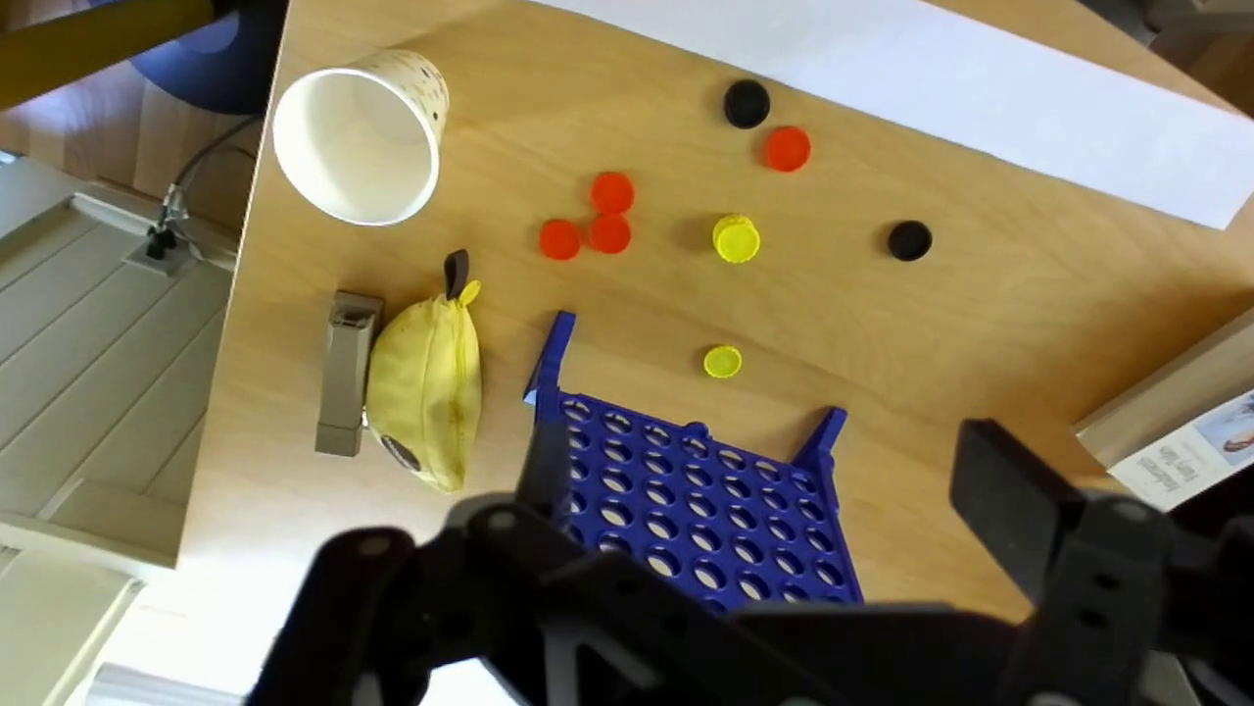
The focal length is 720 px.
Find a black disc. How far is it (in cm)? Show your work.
Location: (747, 99)
Edge pixels: (747, 79), (747, 128)
Size in pixels = 128 - 79 = 49 px
Real size ≈ 3.2 cm
Distance = focal length * real size / size in pixels = 720 * 3.2 / 49 = 47.0 cm
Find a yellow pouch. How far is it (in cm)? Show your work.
Location: (424, 385)
Edge pixels: (369, 371), (480, 371)
Size in pixels = 480 - 369 = 111 px
Real size ≈ 8.8 cm
Distance = focal length * real size / size in pixels = 720 * 8.8 / 111 = 57.1 cm
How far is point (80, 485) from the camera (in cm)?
93.7
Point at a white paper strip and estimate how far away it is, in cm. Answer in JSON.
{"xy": [890, 57], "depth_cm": 47.6}
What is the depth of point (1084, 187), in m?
0.529
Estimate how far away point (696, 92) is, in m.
0.493
